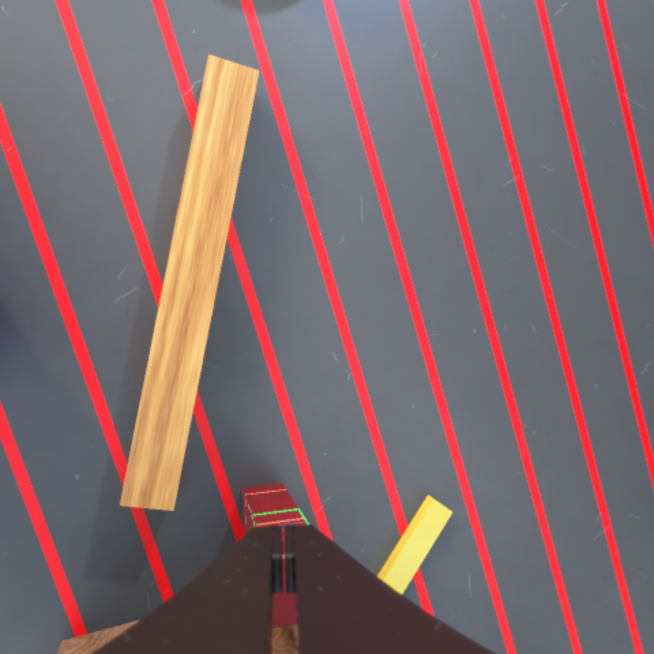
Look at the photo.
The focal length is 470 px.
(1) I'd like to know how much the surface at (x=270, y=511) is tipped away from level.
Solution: 90°
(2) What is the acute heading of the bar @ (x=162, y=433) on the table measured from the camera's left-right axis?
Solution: 79°
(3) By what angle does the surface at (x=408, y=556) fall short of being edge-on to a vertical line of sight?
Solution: 89°
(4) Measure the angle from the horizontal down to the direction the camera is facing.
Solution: 72°
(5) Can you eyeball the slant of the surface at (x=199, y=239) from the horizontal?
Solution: 0°
